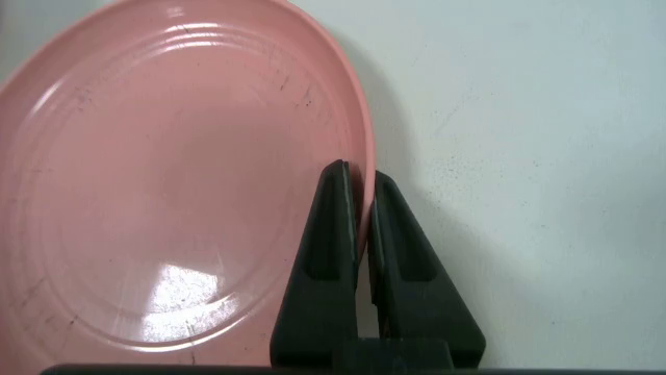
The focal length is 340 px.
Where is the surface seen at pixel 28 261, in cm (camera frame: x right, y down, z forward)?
(-13.1, 3.3, 14.6)

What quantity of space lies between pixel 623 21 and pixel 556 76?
42mm

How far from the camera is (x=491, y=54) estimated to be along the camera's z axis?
160mm

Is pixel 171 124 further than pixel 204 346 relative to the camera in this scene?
Yes

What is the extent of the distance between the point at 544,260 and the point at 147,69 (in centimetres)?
19.8

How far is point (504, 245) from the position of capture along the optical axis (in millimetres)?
134

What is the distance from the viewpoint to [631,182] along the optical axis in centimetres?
13.4

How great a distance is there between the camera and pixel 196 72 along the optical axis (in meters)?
0.166

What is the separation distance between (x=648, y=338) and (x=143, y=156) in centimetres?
21.1

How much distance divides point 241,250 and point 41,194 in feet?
0.338

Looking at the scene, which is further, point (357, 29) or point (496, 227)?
point (357, 29)

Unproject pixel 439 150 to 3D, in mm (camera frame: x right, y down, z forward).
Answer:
(46, -15, 149)

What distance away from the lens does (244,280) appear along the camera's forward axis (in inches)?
5.19

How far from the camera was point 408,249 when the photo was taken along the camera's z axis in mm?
87

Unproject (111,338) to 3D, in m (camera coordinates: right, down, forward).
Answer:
(-0.085, 0.059, 0.131)

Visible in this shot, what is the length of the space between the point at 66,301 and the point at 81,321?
12mm

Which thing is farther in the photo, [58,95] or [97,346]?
[58,95]

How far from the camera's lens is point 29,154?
6.41 inches

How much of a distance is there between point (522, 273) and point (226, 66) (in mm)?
157

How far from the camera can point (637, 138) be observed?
13.9 centimetres

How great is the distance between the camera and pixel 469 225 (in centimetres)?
13.8
